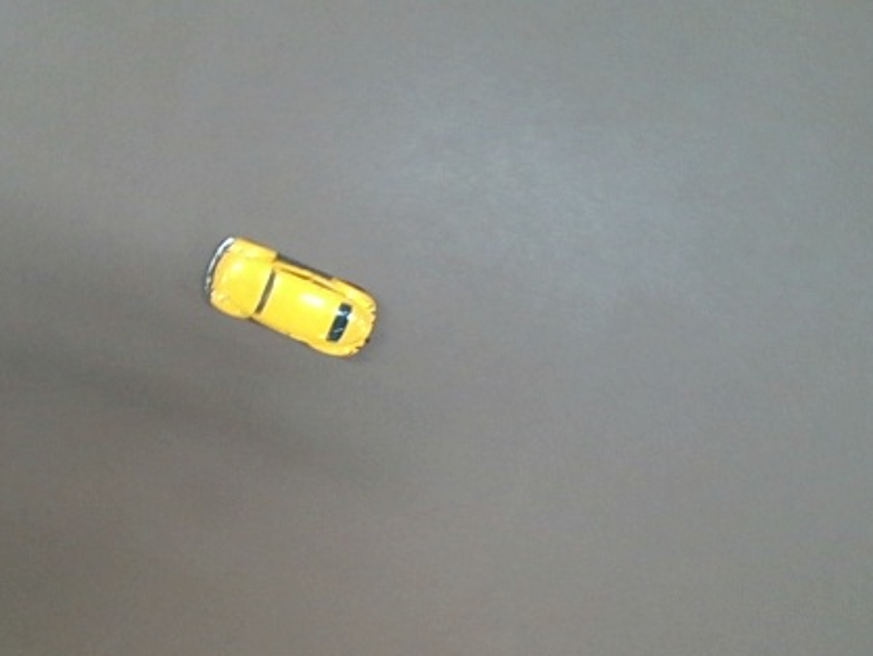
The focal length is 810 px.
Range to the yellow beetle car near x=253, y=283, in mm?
Around 492 mm.
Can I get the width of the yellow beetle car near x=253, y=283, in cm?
roughly 4.3 cm
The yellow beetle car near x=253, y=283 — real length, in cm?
Looks like 10.8 cm.
